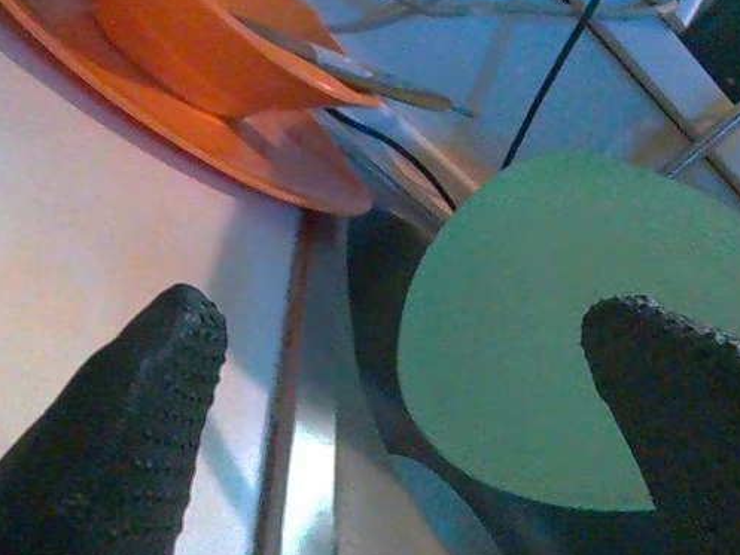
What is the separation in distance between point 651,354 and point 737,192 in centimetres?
58.0

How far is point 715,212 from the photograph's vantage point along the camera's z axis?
24.3 centimetres

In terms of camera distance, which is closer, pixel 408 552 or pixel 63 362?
pixel 63 362

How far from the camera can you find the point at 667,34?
48.8cm

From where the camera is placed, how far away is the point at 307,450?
171mm

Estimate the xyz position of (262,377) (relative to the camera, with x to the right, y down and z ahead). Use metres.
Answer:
(-0.034, 0.032, 0.187)

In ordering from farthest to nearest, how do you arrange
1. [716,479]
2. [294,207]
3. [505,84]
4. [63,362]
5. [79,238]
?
[505,84], [294,207], [79,238], [63,362], [716,479]

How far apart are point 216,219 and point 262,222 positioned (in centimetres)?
3.0

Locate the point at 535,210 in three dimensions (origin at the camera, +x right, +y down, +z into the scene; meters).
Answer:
(0.070, -0.028, 0.258)

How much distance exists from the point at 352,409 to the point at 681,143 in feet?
1.52

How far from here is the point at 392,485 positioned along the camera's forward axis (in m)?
0.19

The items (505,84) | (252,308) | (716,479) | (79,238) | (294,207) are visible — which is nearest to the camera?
(716,479)

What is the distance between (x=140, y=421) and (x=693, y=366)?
2.70 inches

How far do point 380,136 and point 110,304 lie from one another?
392 millimetres

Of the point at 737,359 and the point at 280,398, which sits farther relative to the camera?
the point at 280,398

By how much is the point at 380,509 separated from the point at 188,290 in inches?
4.45

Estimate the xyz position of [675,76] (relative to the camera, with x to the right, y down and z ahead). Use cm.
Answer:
(25.8, -17.0, 50.8)

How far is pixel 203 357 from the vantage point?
0.09 metres

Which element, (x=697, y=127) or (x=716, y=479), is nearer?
(x=716, y=479)

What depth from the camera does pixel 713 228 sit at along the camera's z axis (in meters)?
0.24

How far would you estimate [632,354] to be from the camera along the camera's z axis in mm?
91

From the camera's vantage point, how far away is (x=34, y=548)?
53 millimetres

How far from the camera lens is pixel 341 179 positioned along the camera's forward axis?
13.67 inches
